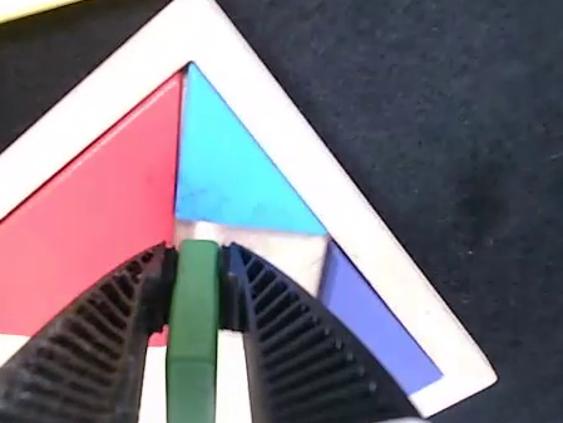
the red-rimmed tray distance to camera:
Red-rimmed tray not found.
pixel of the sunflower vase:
Not found.
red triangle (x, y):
x=75, y=225
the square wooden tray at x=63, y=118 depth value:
4.8 inches.
